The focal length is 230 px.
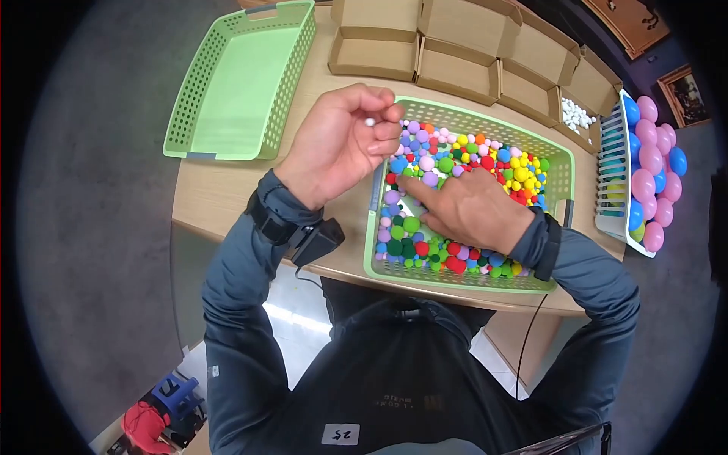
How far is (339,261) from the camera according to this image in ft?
1.319

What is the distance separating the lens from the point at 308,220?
21.8cm

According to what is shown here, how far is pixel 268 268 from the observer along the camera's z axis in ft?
0.806

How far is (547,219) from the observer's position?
8.17 inches

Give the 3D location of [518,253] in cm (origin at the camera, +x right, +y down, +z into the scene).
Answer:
(16.4, 2.9, 22.2)

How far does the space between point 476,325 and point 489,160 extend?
1.473 feet

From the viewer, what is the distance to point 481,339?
3.615 feet

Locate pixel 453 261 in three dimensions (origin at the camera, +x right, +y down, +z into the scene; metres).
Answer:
(0.127, 0.052, 0.345)

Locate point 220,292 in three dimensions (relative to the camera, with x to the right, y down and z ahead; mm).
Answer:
(-193, 82, 243)

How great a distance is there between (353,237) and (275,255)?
170mm

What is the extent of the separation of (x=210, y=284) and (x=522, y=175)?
499mm

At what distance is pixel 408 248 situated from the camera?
1.184 ft

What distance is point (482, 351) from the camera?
1071 millimetres

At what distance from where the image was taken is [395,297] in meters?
0.502

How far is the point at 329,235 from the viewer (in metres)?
0.229
